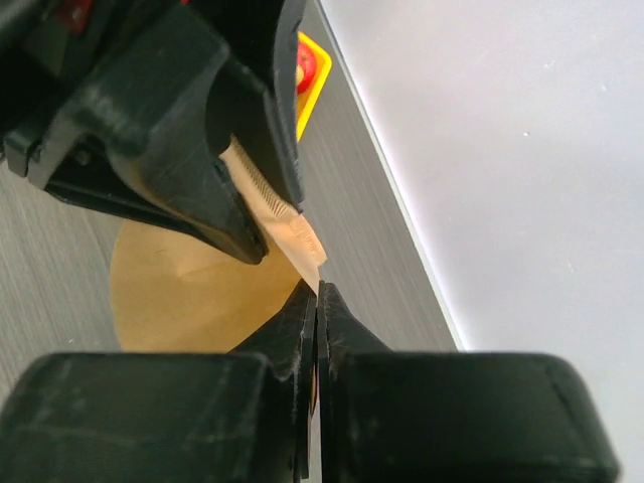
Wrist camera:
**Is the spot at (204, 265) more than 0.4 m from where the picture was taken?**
no

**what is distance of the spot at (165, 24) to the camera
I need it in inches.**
The spot at (165, 24) sits about 3.1 in away.

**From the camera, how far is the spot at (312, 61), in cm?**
Its depth is about 58.4 cm.

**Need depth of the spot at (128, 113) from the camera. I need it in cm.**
About 7.7 cm.

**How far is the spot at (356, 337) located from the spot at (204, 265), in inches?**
Somewhere around 3.6 in.

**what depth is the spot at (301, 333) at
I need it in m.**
The spot at (301, 333) sits about 0.091 m away.

